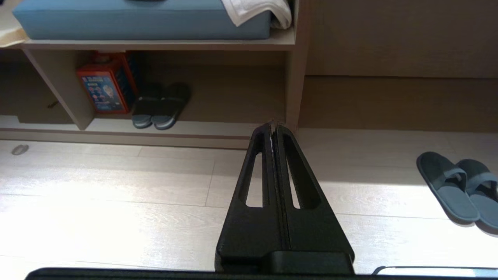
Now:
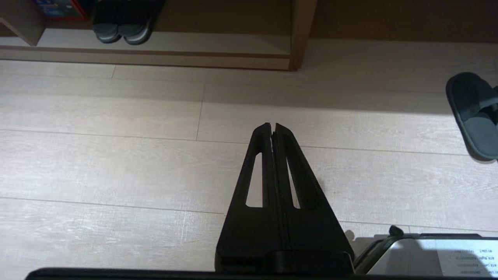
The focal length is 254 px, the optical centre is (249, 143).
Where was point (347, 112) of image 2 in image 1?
[336, 183]
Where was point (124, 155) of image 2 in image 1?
[139, 218]
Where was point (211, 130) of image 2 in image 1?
[218, 197]
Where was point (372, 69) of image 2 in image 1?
[352, 150]
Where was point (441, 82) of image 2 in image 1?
[411, 160]
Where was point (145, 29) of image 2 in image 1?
[171, 119]
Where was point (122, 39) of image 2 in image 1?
[152, 125]
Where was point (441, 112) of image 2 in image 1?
[417, 183]
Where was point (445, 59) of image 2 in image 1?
[411, 143]
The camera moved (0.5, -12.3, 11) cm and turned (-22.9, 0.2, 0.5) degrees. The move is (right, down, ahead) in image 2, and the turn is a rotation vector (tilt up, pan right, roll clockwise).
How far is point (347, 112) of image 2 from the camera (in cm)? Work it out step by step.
In image 1: (336, 183)
Lens distortion: small
Corrected for the turn = (336, 183) rotated by (22.9, -0.2, -0.5) degrees = (336, 79)
Parallax in y = 79 − 112 = -33 px
Pixels from centre = 79 − 143 = -64 px
Depth = (focal length × move down − pixels from centre × move ahead) / parallax = (254 × (-12.3) − (-64) × 11) / (-33) = (-3124.2 − (-704)) / (-33) = -2420.2 / (-33) = 73.3 cm
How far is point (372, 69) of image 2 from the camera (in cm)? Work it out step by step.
In image 1: (352, 150)
Lens distortion: small
Corrected for the turn = (352, 150) rotated by (22.9, -0.2, -0.5) degrees = (358, 43)
Parallax in y = 43 − 69 = -26 px
Pixels from centre = 43 − 143 = -100 px
Depth = (focal length × move down − pixels from centre × move ahead) / parallax = (254 × (-12.3) − (-100) × 11) / (-26) = (-3124.2 − (-1100)) / (-26) = -2024.2 / (-26) = 77.9 cm
